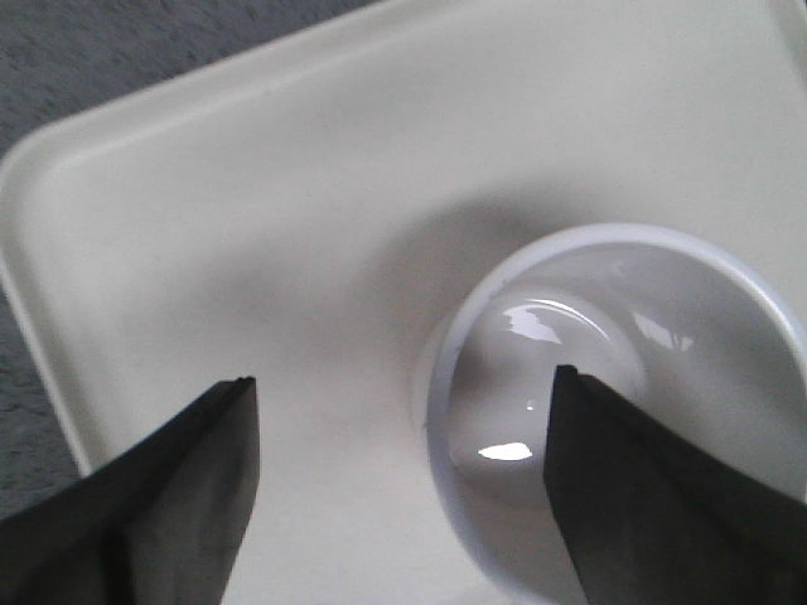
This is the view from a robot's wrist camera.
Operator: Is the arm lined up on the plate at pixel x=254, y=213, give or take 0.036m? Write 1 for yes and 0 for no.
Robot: 0
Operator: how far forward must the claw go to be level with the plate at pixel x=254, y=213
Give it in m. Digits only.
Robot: 0.119
